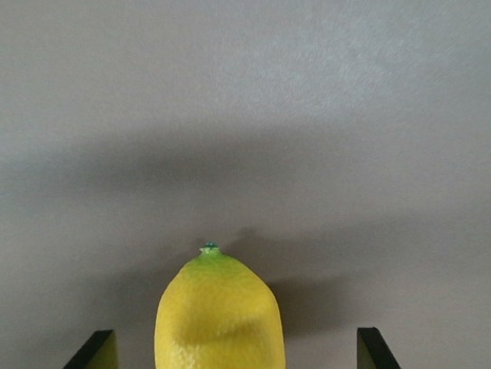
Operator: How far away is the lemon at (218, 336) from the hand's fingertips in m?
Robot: approx. 0.008 m
